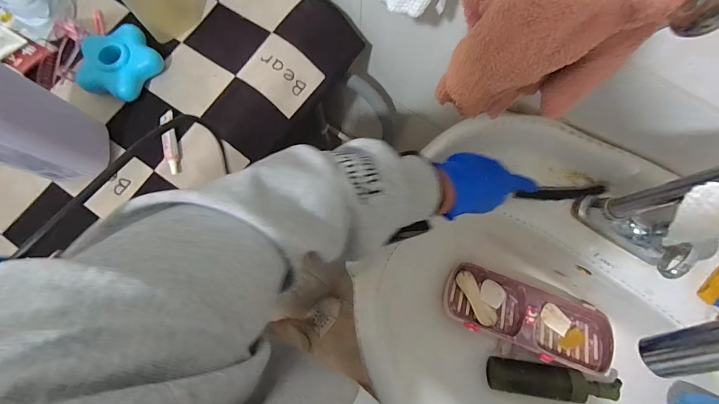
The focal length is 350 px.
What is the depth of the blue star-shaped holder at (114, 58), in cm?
45.5
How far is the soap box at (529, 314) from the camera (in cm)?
55.1
